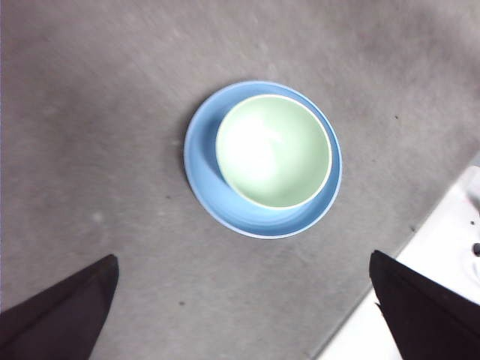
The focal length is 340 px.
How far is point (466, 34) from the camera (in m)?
0.56
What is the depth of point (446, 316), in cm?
8.0
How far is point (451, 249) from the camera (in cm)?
47.2
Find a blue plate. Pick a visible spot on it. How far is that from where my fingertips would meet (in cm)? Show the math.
Where the fingertips would meet: at (248, 262), depth ≈ 12.3 cm
Blue plate: at (249, 219), depth ≈ 41.7 cm
Ahead = object depth − fingertip depth = 41.7 − 12.3 = 29.4 cm
Right of the fingertips ≈ 0.3 cm
Down from the fingertips ≈ 1.8 cm
Distance = √(ahead² + right² + down²) = √(29.4² + 0.3² + 1.8²) = 29.5 cm
